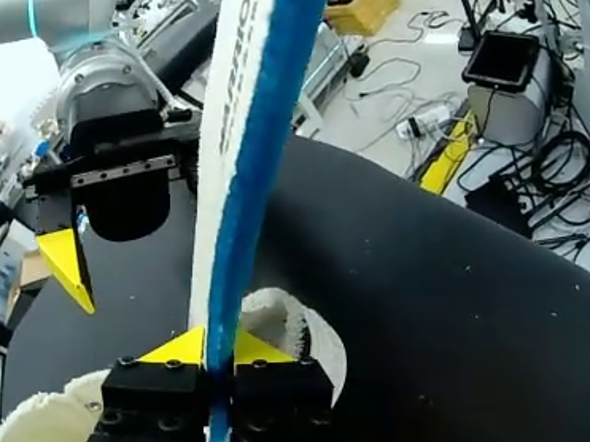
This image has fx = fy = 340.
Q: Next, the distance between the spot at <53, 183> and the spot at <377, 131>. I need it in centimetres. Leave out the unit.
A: 140
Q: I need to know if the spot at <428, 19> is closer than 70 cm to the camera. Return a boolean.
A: False
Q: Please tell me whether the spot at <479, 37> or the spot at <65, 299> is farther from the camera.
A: spot at <479, 37>
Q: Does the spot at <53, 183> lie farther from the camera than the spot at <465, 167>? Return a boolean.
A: False
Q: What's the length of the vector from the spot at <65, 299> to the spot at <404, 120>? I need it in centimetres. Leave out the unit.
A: 135
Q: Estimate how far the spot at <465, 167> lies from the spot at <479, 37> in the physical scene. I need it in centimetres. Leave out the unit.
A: 84
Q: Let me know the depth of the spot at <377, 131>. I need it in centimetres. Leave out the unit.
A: 141
